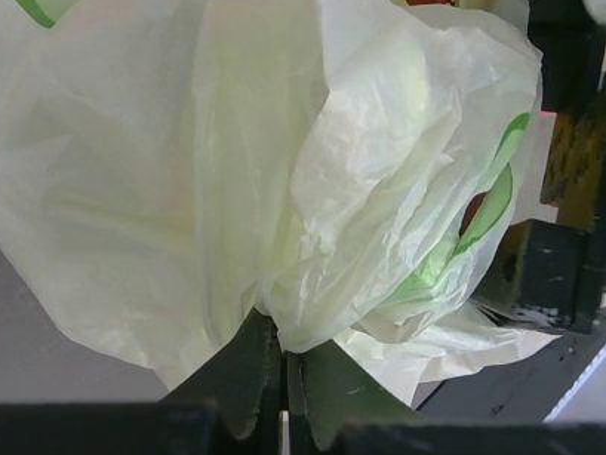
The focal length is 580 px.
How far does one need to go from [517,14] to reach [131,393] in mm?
243

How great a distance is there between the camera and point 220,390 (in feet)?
0.278

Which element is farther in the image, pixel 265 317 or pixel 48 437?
pixel 265 317

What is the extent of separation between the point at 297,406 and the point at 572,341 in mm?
483

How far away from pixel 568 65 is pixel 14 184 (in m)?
0.173

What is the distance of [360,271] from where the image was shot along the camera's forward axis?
105mm

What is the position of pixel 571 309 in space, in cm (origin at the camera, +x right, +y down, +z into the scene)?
(6.2, 1.9, 13.6)

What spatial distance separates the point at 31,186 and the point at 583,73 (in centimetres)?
17.1

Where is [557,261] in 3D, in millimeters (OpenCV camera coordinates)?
(60, 8, 139)

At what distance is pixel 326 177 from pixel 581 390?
517 millimetres

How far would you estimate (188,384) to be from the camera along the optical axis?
88 millimetres

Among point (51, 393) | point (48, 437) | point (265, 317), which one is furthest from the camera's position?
point (51, 393)

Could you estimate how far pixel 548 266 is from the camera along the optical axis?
0.139 meters

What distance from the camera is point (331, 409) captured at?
0.079 m

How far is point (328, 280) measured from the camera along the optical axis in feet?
0.340

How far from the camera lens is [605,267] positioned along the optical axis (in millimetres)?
137

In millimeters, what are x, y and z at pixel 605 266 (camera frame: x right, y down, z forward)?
(71, 9, 137)

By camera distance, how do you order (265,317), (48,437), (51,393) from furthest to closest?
1. (51,393)
2. (265,317)
3. (48,437)

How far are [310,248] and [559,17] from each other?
11.7 cm

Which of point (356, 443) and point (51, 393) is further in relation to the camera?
point (51, 393)

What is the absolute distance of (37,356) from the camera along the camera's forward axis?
26.2 centimetres

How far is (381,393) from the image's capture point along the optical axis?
87 millimetres

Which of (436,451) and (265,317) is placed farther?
(265,317)
